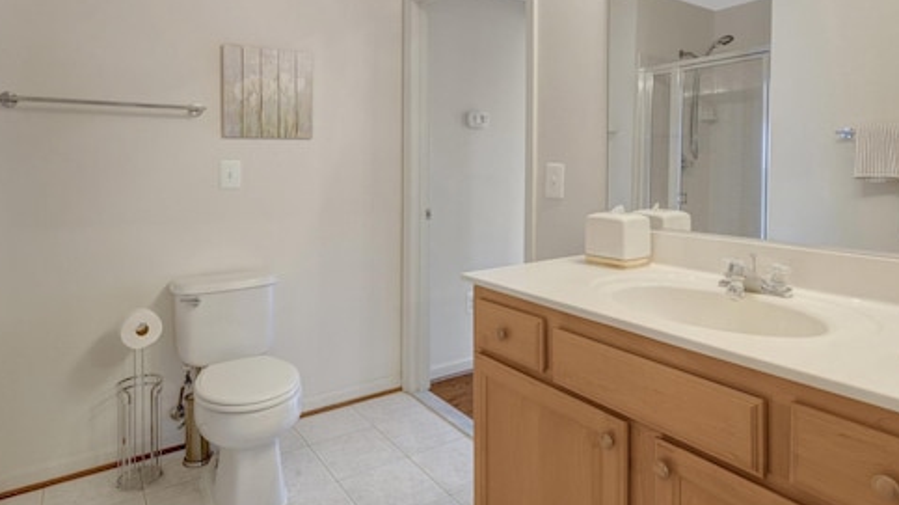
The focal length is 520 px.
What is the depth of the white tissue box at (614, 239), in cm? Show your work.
Opposite edges: (584, 240), (652, 240)
Actual size ≈ 19.7 cm
Apparent size = 652 - 584 = 68 px
Distance from the camera = focal length · actual size / apparent size = 520 · 19.7 / 68 = 150.6 cm
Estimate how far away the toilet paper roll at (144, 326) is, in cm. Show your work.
Opposite edges: (120, 329), (163, 329)
Actual size ≈ 16.4 cm
Apparent size = 163 - 120 = 43 px
Distance from the camera = focal length · actual size / apparent size = 520 · 16.4 / 43 = 198.3 cm
